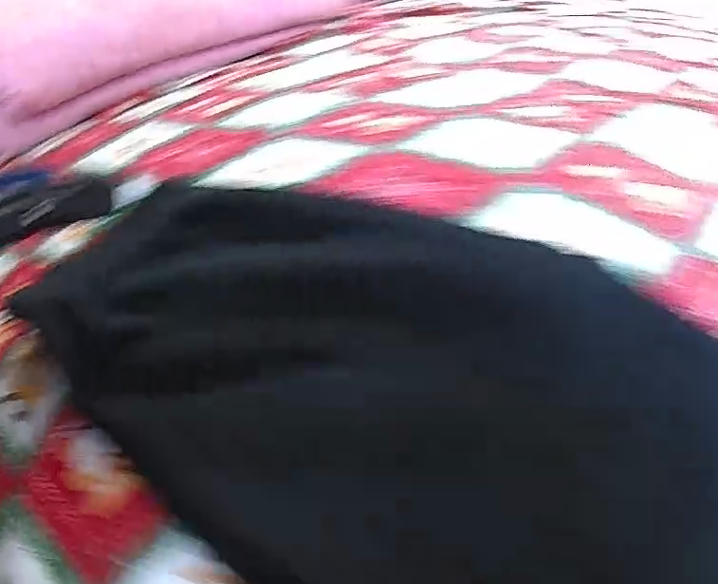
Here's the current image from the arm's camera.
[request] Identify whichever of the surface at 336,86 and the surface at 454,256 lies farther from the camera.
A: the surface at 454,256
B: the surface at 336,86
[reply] B
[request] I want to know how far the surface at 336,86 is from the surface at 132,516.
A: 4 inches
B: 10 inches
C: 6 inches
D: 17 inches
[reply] D
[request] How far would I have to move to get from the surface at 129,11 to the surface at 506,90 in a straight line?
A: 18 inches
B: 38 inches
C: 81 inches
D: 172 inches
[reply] A
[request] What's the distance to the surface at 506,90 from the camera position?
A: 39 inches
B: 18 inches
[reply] B
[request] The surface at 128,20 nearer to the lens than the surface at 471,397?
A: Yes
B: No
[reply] B
